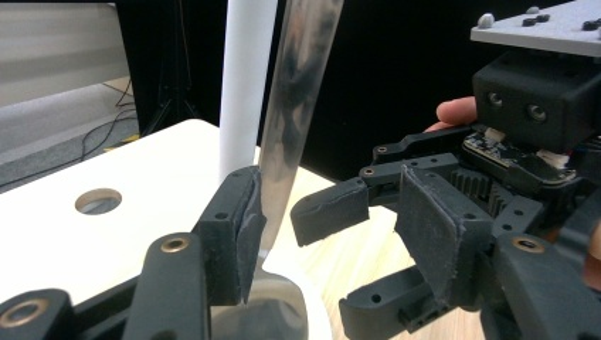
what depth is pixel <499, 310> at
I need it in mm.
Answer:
65 mm
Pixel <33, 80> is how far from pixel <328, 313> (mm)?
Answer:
1538 mm
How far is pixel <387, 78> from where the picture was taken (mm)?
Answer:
983 mm
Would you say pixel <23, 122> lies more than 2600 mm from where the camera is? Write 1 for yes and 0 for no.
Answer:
0
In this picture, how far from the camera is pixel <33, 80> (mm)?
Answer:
1243 mm
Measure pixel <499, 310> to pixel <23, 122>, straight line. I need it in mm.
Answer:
2062 mm
